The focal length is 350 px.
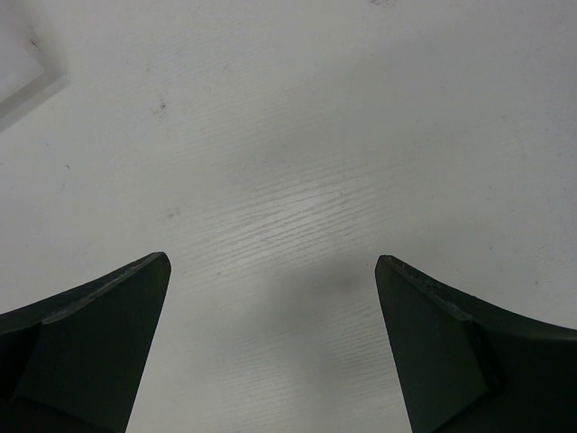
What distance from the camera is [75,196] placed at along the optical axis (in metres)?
0.290

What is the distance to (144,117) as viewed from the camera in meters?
0.288

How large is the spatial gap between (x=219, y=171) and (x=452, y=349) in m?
0.226

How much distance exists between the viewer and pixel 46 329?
0.245 ft

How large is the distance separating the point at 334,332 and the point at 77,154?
25.4cm

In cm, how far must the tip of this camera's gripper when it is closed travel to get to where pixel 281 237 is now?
12.0

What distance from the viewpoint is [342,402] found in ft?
0.837

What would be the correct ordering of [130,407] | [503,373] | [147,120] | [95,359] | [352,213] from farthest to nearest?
[147,120] → [352,213] → [130,407] → [95,359] → [503,373]

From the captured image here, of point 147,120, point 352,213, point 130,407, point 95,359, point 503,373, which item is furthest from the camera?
point 147,120

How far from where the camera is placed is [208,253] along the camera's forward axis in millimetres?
274

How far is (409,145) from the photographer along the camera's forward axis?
264 mm

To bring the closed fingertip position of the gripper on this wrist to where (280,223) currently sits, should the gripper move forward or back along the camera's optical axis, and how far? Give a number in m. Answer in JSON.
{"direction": "forward", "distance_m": 0.120}

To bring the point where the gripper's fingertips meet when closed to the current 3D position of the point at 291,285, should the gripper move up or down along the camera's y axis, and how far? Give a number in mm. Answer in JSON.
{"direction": "down", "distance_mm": 31}

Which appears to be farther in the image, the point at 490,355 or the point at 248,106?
the point at 248,106

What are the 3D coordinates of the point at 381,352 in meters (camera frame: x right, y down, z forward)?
(0.071, 0.095, 0.255)

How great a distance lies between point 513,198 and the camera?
9.95 inches

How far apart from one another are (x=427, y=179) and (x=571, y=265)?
4.53 inches

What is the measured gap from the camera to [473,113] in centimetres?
26.0

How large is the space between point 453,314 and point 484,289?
0.650 ft

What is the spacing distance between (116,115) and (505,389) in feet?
1.030

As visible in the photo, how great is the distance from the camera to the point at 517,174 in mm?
254

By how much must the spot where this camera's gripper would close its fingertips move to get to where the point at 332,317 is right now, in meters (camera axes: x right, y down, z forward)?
(0.041, 0.054, 0.111)

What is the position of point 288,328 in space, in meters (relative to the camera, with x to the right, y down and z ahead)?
(0.003, 0.080, 0.263)

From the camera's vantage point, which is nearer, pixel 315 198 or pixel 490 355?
pixel 490 355

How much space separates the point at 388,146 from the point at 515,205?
0.100 meters

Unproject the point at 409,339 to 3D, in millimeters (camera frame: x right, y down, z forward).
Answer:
(40, 37, 111)
